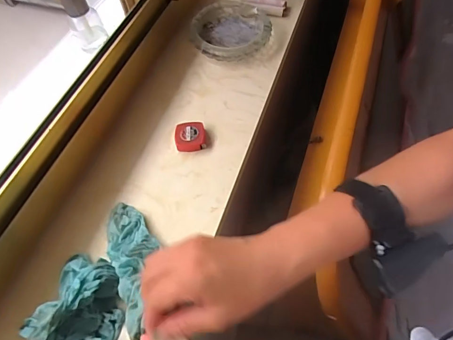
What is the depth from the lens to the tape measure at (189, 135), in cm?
56.8
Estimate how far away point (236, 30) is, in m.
0.685
